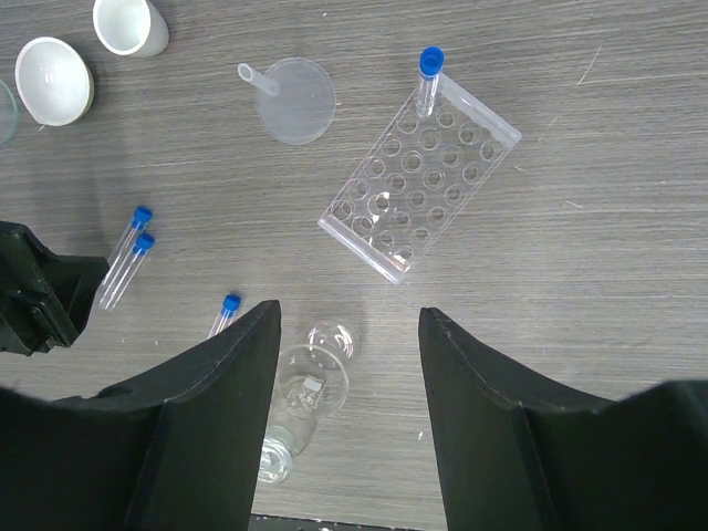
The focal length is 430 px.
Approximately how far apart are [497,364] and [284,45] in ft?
1.021

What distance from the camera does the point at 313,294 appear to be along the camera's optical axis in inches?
14.26

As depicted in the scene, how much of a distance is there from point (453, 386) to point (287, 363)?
0.973ft

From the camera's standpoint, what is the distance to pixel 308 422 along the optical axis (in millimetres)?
332

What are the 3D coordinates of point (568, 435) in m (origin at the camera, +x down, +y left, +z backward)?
(0.019, -0.024, -0.048)

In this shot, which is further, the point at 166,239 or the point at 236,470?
the point at 166,239

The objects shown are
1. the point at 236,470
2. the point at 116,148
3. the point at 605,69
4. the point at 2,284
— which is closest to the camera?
the point at 236,470

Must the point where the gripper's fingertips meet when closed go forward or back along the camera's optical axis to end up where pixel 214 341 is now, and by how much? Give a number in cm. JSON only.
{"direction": "back", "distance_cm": 4.3}

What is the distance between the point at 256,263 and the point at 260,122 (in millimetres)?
115

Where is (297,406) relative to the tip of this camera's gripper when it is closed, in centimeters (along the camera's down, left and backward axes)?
(8.9, 4.2, -17.8)

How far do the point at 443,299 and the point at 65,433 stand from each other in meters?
0.317

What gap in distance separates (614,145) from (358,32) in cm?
20.1

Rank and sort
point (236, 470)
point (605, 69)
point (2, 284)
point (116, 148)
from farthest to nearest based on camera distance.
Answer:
1. point (116, 148)
2. point (605, 69)
3. point (2, 284)
4. point (236, 470)

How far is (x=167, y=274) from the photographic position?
380 mm

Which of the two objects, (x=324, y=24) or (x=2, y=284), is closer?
(x=2, y=284)

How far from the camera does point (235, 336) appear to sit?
0.358 feet

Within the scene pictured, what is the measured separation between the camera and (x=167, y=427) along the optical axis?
0.062 meters

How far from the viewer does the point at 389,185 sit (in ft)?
1.093

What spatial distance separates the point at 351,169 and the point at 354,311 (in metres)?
0.115

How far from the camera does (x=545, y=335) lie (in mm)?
338

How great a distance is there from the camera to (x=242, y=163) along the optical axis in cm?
34.9

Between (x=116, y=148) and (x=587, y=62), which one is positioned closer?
(x=587, y=62)

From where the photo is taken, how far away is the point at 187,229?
1.209 feet

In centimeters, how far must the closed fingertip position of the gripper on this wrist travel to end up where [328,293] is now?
21.2

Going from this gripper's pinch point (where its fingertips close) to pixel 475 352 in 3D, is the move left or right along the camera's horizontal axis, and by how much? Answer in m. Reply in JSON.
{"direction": "right", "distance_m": 0.030}

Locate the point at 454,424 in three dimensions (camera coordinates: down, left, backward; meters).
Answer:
(0.036, -0.022, -0.098)

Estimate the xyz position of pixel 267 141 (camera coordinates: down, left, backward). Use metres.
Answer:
(-0.098, 0.070, -0.343)
